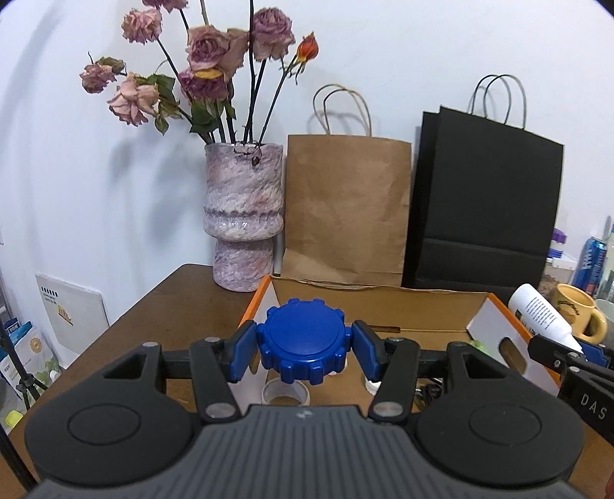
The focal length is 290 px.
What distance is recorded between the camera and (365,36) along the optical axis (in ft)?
1.285

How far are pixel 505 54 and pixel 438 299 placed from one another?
1.649 feet

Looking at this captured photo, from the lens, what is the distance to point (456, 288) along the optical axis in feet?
1.357

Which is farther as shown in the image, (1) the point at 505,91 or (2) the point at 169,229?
(2) the point at 169,229

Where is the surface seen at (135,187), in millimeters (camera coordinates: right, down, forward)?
(-385, -155, 555)

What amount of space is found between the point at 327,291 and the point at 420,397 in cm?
18.3

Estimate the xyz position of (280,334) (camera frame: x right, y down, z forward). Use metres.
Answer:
(-0.012, 0.039, 0.140)

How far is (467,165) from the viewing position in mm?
356

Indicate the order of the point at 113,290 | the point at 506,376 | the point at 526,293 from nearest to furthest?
1. the point at 506,376
2. the point at 526,293
3. the point at 113,290

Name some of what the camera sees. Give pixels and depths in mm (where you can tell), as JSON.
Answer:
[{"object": "orange cardboard box", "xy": [510, 326], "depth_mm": 290}, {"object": "clear ring", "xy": [285, 394]}, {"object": "blue ridged cap", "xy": [303, 343], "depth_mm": 135}]

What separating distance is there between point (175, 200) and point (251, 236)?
0.251 meters

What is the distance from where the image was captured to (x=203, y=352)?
9.2 centimetres

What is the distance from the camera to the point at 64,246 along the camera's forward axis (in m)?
0.649

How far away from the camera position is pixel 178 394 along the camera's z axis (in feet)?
0.830

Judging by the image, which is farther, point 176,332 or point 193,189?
point 193,189

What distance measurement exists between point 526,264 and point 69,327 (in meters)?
1.323

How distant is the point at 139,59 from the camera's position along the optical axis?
0.444 m

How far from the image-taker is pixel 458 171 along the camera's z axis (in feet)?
1.186
